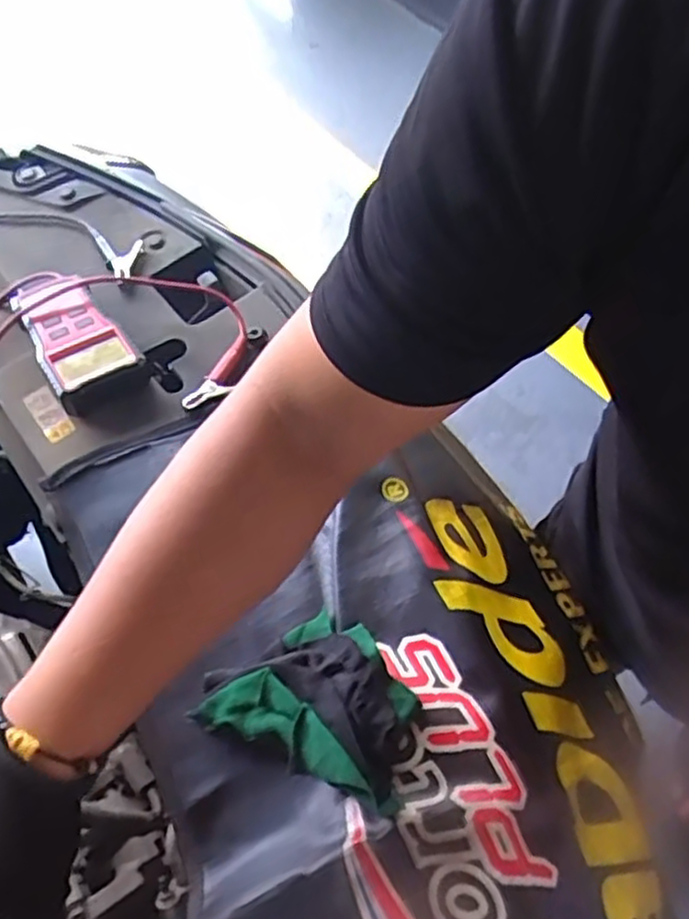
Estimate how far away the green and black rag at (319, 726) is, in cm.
50.9
